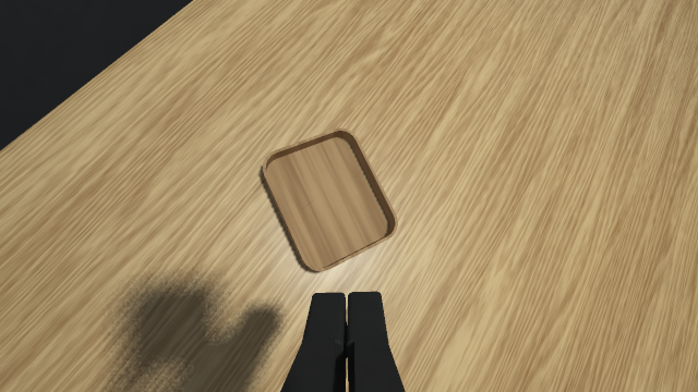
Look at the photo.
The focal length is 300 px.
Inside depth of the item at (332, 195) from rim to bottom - 12 millimetres
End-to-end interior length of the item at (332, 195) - 89 millimetres
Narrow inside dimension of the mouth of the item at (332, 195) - 72 millimetres
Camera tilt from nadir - 19 degrees
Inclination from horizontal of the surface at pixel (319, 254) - 0 degrees
